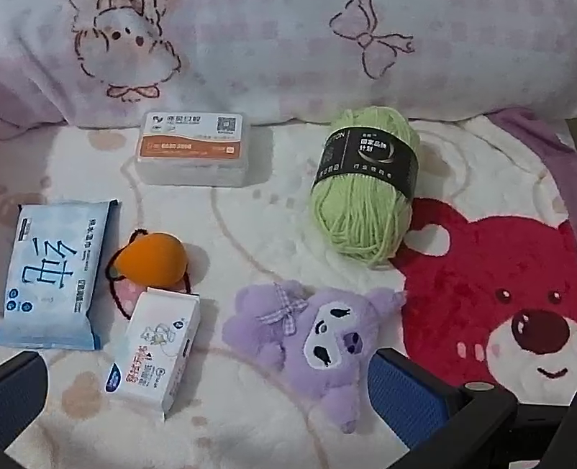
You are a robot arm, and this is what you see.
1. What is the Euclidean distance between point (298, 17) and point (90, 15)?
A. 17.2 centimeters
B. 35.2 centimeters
A
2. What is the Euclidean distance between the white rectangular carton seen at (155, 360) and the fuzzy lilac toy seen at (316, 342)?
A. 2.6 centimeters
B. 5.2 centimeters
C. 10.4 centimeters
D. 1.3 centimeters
C
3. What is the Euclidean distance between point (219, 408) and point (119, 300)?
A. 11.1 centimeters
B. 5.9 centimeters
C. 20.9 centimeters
A
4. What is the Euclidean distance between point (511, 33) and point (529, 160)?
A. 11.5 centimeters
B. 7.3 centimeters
A
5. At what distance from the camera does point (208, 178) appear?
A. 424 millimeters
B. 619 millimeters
A
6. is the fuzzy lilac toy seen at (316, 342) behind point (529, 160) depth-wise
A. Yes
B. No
B
